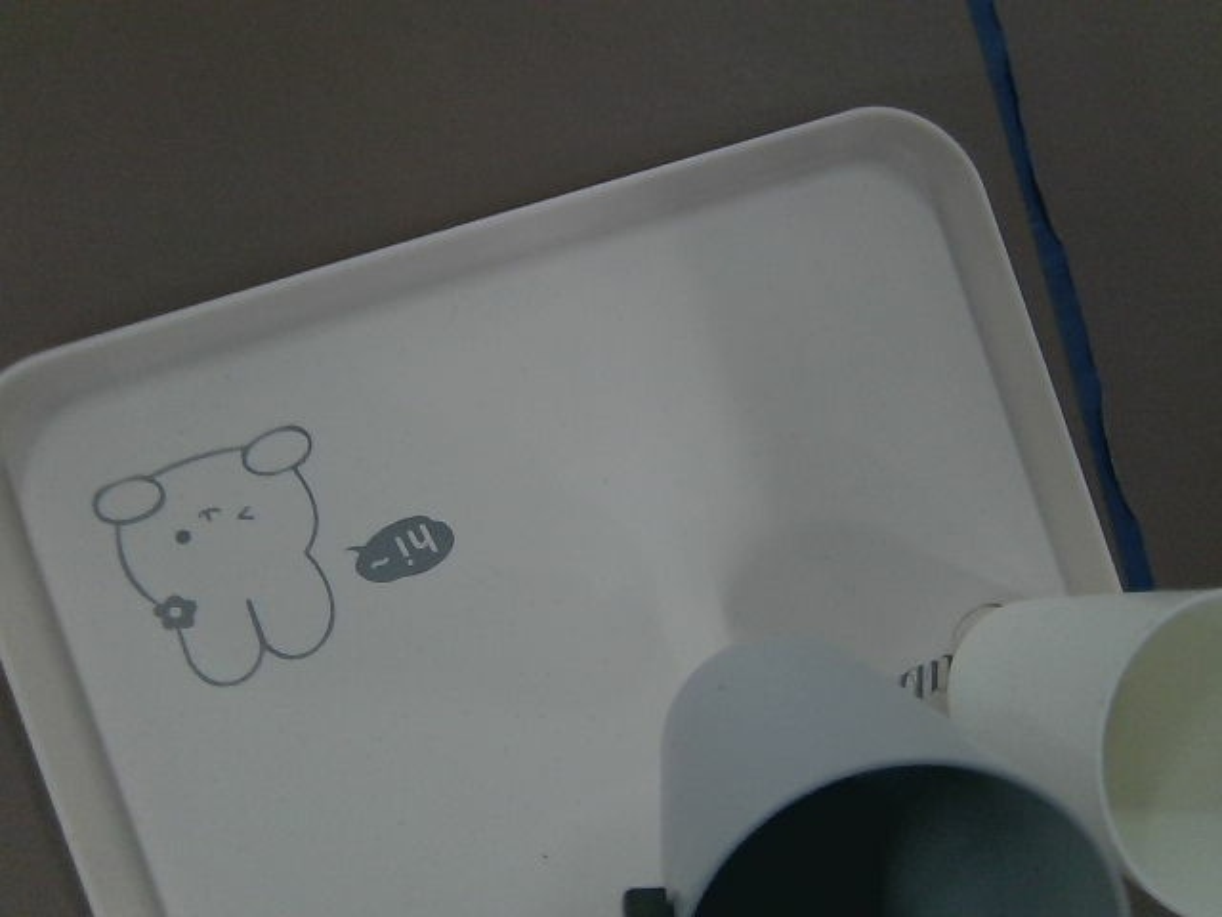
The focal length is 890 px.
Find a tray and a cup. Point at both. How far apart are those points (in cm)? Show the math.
Tray: pixel (379, 539), depth: about 25.5 cm
Cup: pixel (1093, 692), depth: about 19.9 cm
Offset across the image: about 17.7 cm
Depth offset = 25.5 - 19.9 = 5.6 cm
Straight-line distance = sqrt(offset across the image^2 + depth offset^2) = sqrt(17.7^2 + 5.6^2) = 18.6 cm
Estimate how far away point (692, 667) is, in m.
0.267
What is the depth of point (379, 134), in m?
0.263
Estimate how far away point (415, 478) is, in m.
0.257
